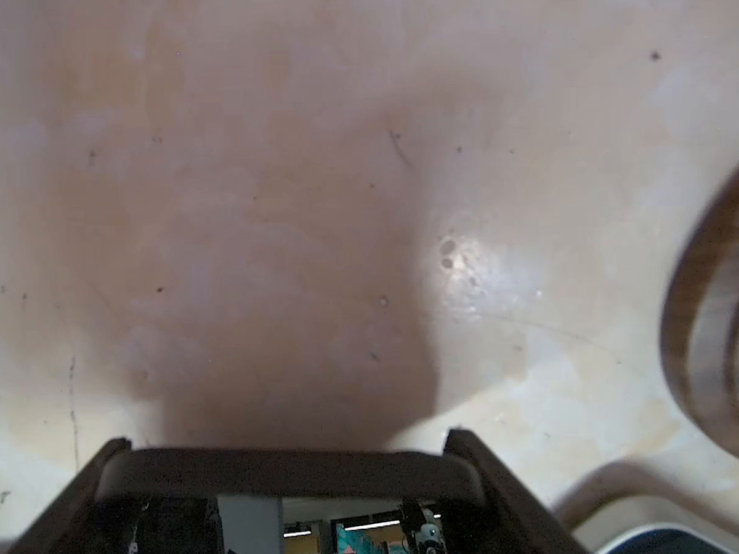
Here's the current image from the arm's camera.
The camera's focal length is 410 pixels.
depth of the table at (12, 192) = 7.4 cm
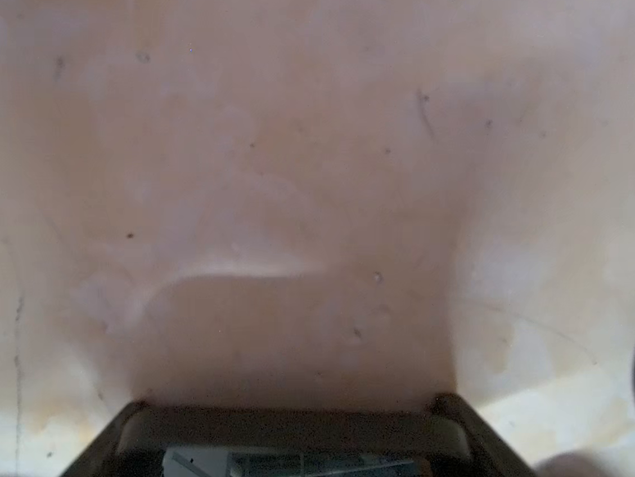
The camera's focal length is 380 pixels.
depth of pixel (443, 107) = 6.6 cm
